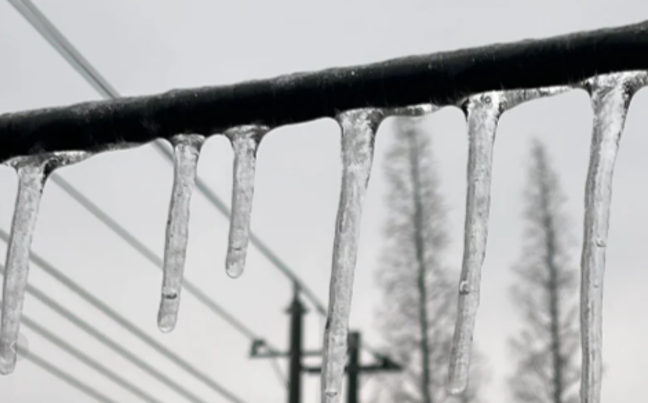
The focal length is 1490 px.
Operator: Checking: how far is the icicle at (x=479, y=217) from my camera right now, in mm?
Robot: It's 642 mm away.
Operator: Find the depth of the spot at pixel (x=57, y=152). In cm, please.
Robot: It's about 68.1 cm away.
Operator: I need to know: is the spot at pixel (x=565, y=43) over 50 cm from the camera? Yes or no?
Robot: yes
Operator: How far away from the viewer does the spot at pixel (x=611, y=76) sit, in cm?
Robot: Maybe 60.0 cm.
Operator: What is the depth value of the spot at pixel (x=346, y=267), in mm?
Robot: Estimated at 663 mm.
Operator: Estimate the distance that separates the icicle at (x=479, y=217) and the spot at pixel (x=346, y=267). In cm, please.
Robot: About 6.4 cm.
